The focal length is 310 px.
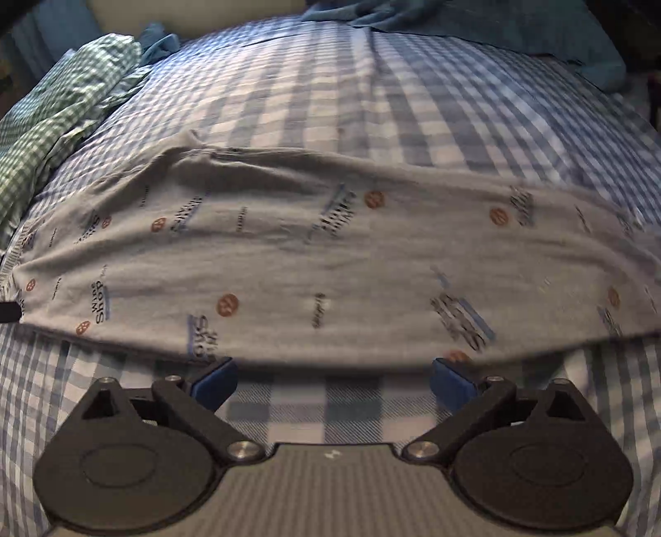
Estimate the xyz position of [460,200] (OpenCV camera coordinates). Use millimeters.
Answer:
(96, -67, 215)

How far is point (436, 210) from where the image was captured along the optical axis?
8.49 inches

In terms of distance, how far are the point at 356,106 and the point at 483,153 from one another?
0.523ft

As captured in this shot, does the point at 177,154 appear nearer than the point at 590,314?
No

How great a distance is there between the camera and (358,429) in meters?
0.159

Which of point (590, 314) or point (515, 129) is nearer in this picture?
point (590, 314)

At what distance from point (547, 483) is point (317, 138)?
323mm

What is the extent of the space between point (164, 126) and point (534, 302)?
0.507 m

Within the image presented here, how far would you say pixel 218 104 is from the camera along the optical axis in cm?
36.8

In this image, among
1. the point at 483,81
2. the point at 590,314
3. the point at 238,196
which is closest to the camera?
the point at 590,314

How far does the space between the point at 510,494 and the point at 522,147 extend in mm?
345

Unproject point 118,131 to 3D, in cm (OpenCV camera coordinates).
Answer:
(-39.8, -28.8, 40.6)

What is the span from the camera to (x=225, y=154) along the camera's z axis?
0.829 feet

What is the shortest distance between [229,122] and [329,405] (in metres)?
0.351

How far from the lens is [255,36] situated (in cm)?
59.5

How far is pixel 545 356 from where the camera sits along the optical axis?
0.160m

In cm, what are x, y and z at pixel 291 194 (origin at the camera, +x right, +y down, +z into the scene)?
(-3.5, -7.6, 24.1)

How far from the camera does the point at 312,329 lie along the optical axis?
0.625 ft

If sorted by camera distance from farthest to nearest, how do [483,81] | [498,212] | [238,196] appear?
[483,81], [238,196], [498,212]

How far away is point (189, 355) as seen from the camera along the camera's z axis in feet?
0.609

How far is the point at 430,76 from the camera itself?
0.361m

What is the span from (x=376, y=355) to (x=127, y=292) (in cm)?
20.7

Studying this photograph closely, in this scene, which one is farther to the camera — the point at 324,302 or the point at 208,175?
the point at 208,175
